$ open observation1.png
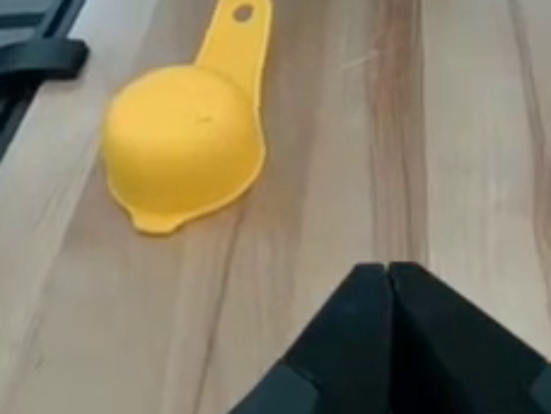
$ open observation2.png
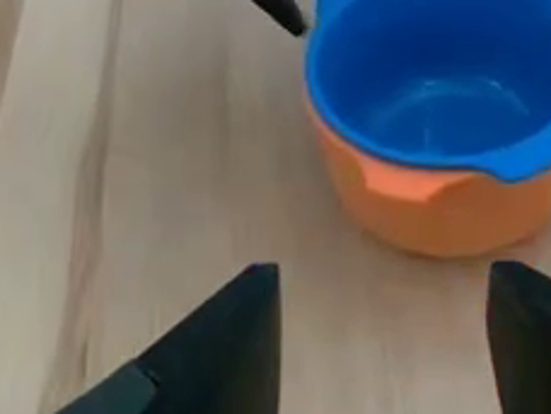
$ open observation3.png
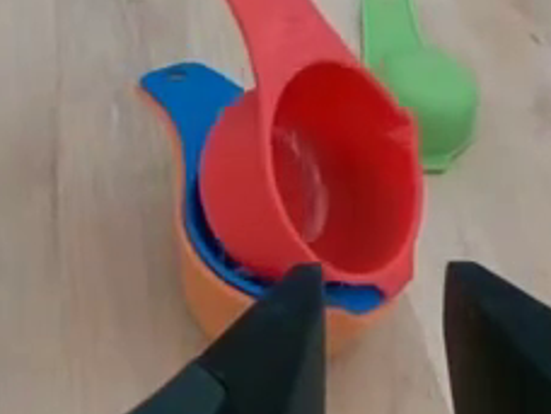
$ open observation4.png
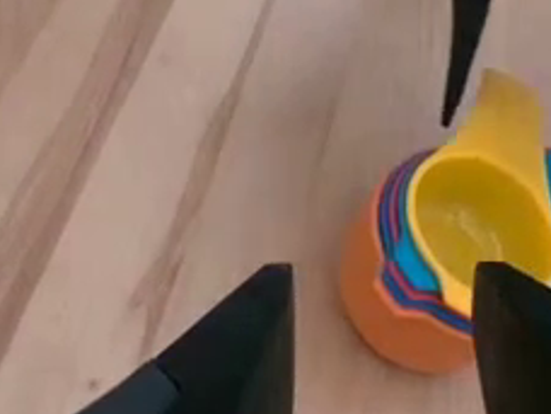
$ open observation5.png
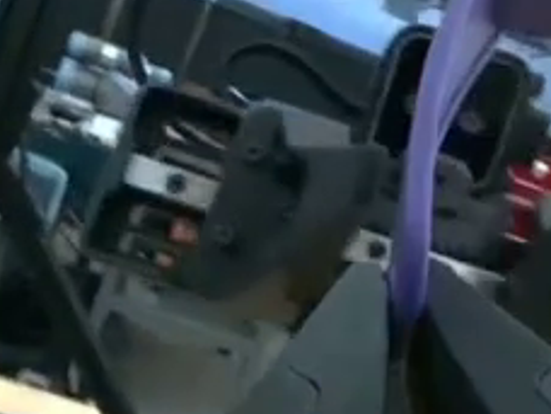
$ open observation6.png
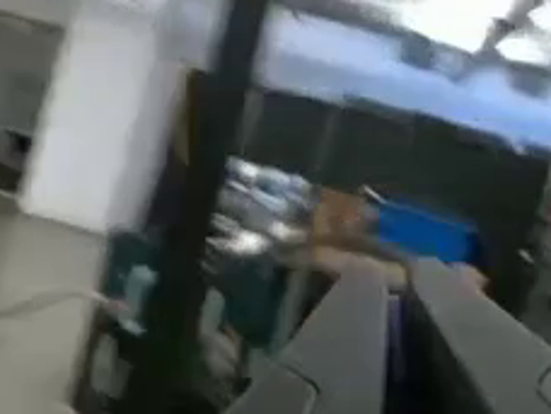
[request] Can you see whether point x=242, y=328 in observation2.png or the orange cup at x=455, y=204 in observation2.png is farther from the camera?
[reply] The orange cup at x=455, y=204 in observation2.png.
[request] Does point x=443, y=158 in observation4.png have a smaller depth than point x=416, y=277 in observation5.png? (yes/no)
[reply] No.
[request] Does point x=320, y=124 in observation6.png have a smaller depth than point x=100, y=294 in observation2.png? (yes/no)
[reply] No.
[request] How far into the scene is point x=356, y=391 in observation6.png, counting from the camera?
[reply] 6.9 centimeters.
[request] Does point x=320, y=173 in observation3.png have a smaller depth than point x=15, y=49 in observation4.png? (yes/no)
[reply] Yes.
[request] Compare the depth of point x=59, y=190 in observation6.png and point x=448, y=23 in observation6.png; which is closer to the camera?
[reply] Point x=448, y=23 in observation6.png.
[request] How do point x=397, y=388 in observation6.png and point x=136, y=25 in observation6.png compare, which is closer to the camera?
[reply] Point x=397, y=388 in observation6.png.
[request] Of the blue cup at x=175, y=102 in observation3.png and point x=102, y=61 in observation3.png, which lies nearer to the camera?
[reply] The blue cup at x=175, y=102 in observation3.png.
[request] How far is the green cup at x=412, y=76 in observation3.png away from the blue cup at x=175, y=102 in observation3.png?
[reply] 12.7 centimeters.
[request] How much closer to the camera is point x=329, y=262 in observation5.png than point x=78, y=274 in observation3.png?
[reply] 10.4 centimeters.
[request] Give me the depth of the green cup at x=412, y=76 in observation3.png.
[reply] 36.9 centimeters.
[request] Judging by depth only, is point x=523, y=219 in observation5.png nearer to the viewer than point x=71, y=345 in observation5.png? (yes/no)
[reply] Yes.
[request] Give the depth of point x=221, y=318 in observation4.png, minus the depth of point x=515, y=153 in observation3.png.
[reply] -29.7 centimeters.
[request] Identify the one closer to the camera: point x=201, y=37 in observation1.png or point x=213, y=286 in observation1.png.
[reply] Point x=213, y=286 in observation1.png.
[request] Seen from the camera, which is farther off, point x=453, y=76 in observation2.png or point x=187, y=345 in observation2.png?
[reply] Point x=453, y=76 in observation2.png.
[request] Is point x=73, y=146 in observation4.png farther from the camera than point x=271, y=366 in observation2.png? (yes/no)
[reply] Yes.
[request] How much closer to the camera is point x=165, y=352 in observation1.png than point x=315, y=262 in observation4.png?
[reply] 7.2 centimeters.
